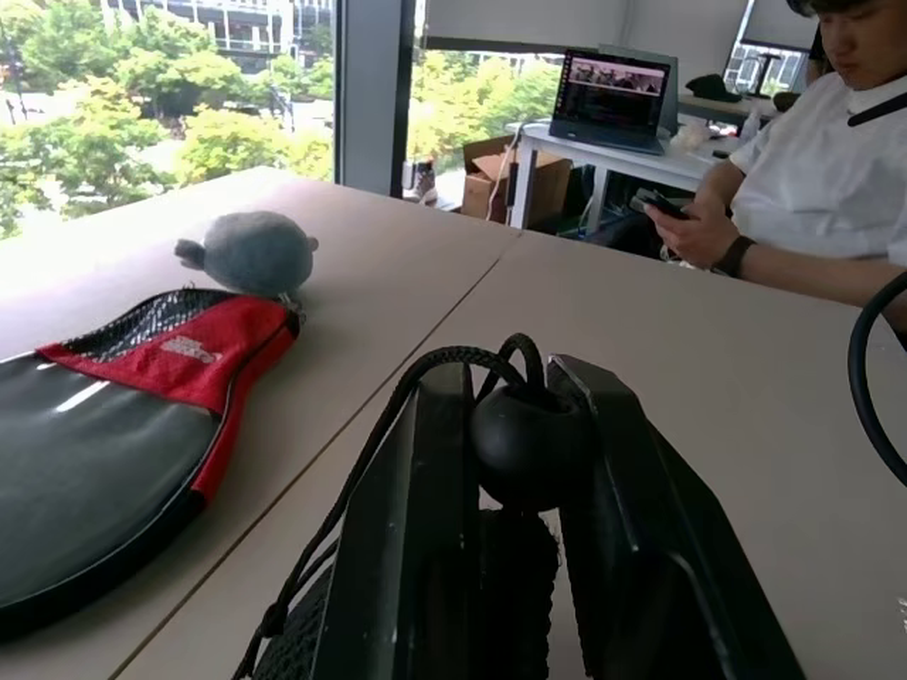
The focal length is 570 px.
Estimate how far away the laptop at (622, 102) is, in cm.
131.0
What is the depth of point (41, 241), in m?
0.479
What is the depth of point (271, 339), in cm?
36.0
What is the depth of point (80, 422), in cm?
28.4
